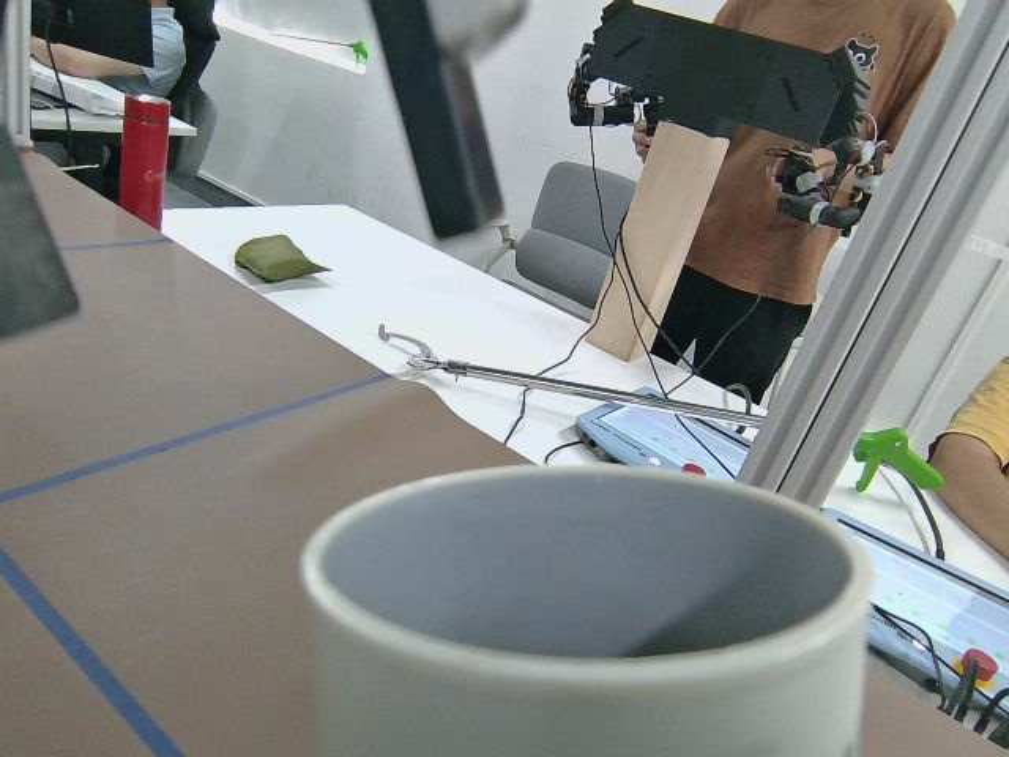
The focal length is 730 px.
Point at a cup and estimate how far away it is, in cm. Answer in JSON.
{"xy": [618, 611], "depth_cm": 17.3}
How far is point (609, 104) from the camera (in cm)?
124.5
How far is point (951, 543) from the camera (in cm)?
99.7
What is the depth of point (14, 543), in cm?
45.4
